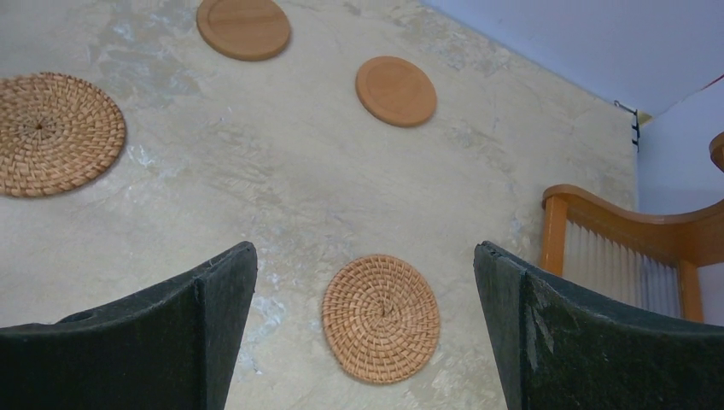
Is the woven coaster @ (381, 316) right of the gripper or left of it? Confirmed: right.
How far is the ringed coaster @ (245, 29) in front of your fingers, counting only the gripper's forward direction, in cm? Approx. 28.9 cm.
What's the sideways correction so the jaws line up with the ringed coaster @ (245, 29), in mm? It's 122 mm left.
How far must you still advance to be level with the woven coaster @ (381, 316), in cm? Approx. 3.6 cm.
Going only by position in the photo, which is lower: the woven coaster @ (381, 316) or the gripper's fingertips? The woven coaster @ (381, 316) is lower in the photo.
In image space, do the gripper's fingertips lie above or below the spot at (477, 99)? The gripper's fingertips appear below the spot at (477, 99) in the frame.
